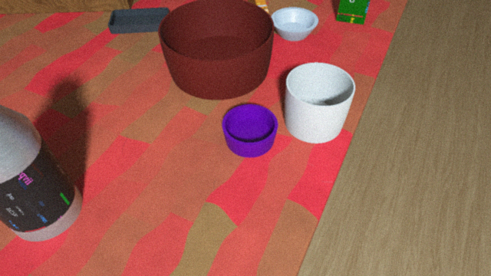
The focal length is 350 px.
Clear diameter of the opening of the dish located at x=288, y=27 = 47 mm
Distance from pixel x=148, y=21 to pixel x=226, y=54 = 127 mm
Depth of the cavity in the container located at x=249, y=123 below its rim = 15 mm
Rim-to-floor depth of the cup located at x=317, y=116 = 43 mm
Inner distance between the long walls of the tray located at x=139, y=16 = 35 mm
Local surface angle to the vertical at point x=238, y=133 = 90 degrees
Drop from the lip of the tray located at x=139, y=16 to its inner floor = 8 mm
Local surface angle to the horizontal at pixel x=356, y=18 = 90 degrees
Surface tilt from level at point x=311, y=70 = 90 degrees
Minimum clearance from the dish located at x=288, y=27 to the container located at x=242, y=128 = 126 mm
